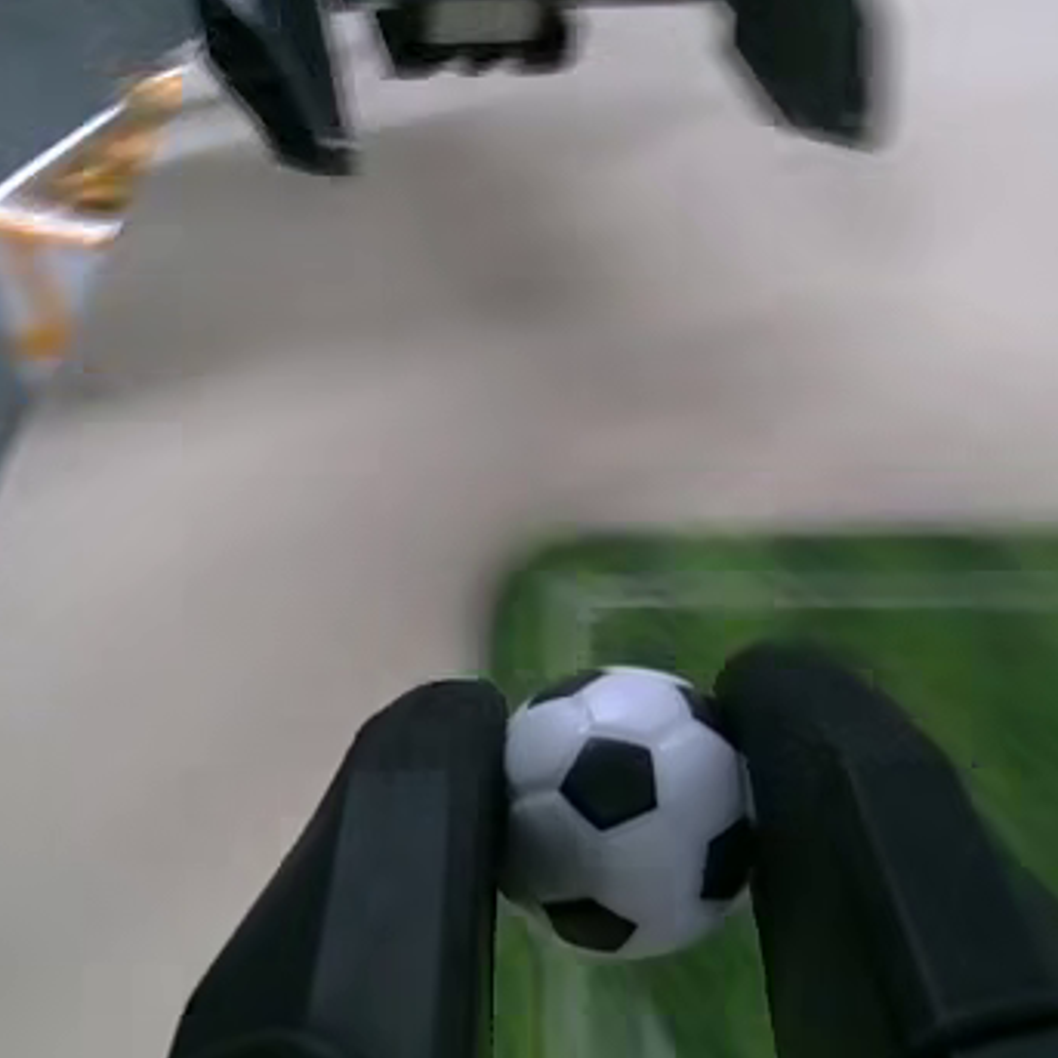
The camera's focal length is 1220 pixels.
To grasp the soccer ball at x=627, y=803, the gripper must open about 17 millimeters.
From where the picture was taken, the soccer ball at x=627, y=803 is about 86 millimeters away.
